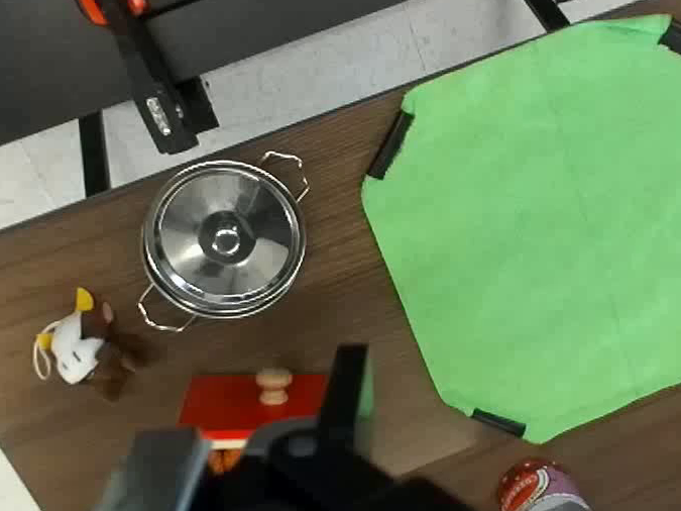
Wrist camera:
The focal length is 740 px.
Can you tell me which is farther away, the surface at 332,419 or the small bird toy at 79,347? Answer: The small bird toy at 79,347.
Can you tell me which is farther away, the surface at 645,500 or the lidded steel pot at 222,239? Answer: The surface at 645,500.
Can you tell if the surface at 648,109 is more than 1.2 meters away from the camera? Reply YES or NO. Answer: NO.
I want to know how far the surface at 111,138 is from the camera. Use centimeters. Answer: 119.4 centimeters.
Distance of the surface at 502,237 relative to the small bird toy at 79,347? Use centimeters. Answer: 29.5 centimeters.
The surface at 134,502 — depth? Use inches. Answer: 4.0 inches.
